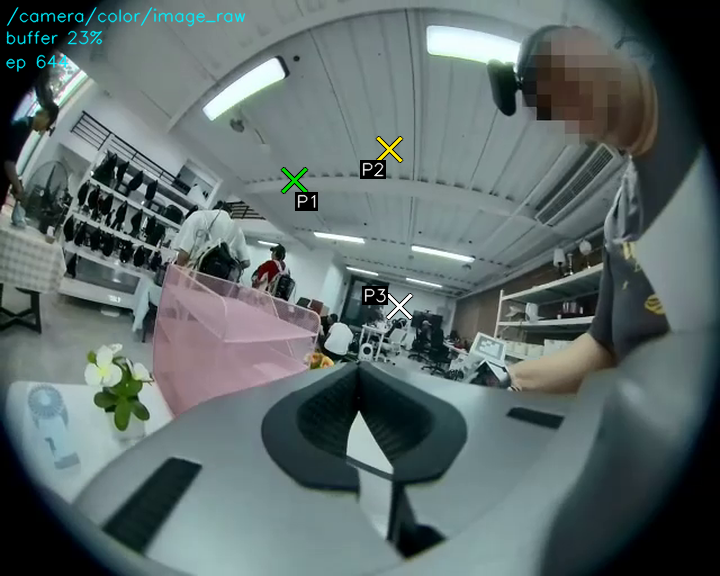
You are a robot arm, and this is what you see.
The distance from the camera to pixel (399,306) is 515 centimeters.
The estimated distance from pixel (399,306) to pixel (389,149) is 429 centimeters.
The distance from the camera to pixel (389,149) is 160 centimeters.
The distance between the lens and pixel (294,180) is 242 centimeters.
